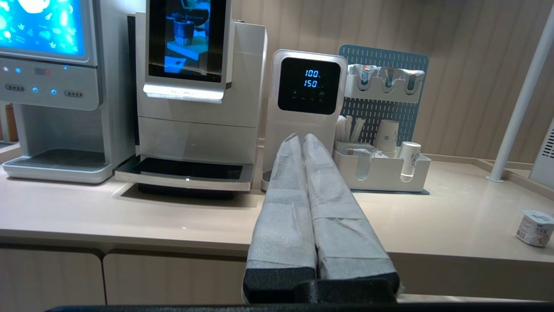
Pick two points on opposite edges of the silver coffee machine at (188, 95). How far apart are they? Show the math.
Physical size ≈ 29.3 cm
Edge pixels: (137, 90), (260, 103)
Size in the image = √((260 − 137)² + (103 − 90)²) = 124 px
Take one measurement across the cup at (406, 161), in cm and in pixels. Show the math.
Physical size ≈ 11.2 cm
Edge pixels: (402, 180), (412, 142)
Size in the image = √((412 − 402)² + (180 − 142)²) = 39 px
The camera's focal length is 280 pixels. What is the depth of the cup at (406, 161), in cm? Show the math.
Depth = focal length × physical size ÷ size in the image = 280 × 11.2 ÷ 39 = 80.4 cm
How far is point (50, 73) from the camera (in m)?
0.60
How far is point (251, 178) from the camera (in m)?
0.65
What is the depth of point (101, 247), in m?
0.51
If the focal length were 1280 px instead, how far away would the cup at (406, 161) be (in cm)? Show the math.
Depth = focal length × physical size ÷ size in the image = 1280 × 11.2 ÷ 39 = 367.6 cm
